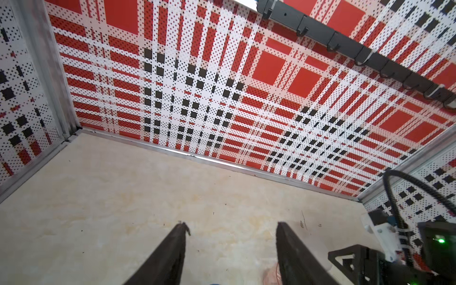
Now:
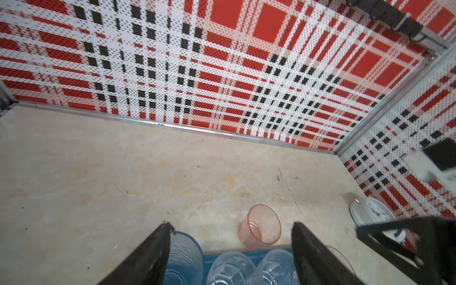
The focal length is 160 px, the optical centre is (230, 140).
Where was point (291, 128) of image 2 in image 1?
[315, 171]
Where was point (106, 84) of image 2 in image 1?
[153, 120]
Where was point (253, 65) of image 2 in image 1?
[284, 114]
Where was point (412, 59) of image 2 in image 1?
[447, 120]
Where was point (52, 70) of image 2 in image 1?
[114, 106]
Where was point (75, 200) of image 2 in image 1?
[121, 228]
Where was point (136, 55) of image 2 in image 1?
[184, 100]
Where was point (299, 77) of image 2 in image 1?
[327, 126]
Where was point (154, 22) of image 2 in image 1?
[204, 76]
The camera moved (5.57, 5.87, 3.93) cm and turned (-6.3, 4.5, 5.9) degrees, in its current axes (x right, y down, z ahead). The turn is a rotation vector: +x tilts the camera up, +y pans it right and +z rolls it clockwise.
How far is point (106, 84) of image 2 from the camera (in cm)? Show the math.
Match in image 1: (153, 120)
Lens distortion: small
Corrected for the turn = (153, 120) rotated by (6.3, -4.5, -5.9) degrees = (133, 110)
Disparity in x = 133 - 106 = 27 px
Pixels from centre = 133 - 230 = -97 px
Depth = (focal length * move right - pixels from centre * move ahead) / disparity = (160 * 5.57 - (-97) * 3.93) / 27 = (891.2 - (-381.21)) / 27 = 1272.41 / 27 = 47.1 cm
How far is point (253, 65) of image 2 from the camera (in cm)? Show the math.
Match in image 1: (284, 114)
Lens distortion: small, but non-square pixels can throw off triangulation
Estimated depth ~ 49.3 cm
